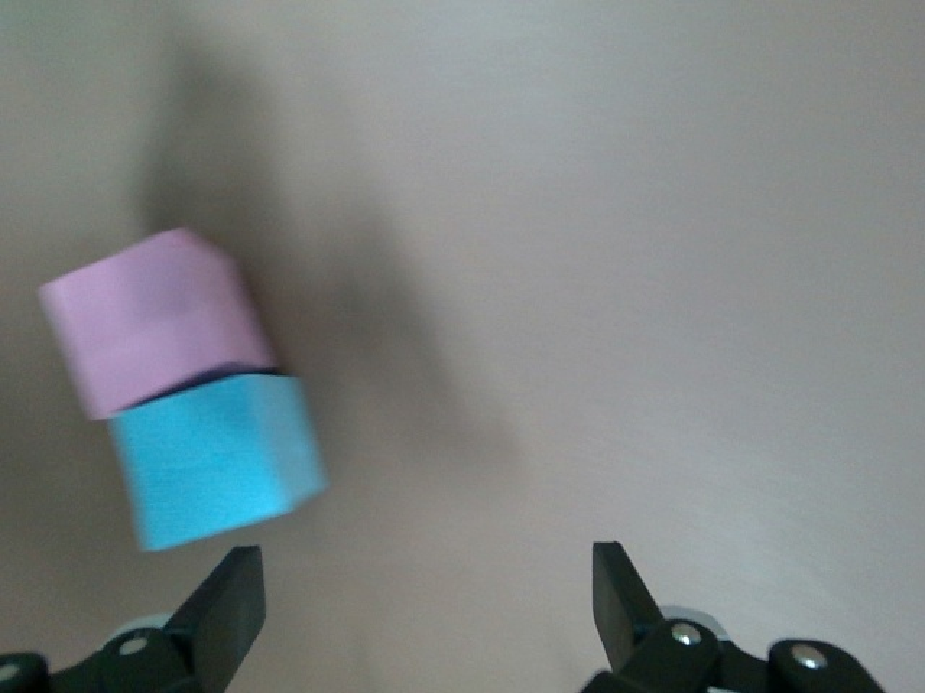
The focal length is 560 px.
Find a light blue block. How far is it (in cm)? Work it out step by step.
Pixel: (220, 455)
Endpoints: (198, 387), (237, 526)
Apparent span = √((237 − 198)² + (526 − 387)²) = 144 px
Real span ≈ 6.0 cm
Distance from the camera = focal length × real span / apparent span = 560 × 6.0 / 144 = 23.3 cm
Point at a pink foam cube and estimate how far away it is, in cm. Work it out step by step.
Pixel: (155, 318)
Endpoints: (67, 359), (243, 289)
Apparent span = √((243 − 67)² + (359 − 289)²) = 189 px
Real span ≈ 8.4 cm
Distance from the camera = focal length × real span / apparent span = 560 × 8.4 / 189 = 24.9 cm
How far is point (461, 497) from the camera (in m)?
0.279
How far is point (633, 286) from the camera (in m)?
0.275
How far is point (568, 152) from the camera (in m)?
0.282
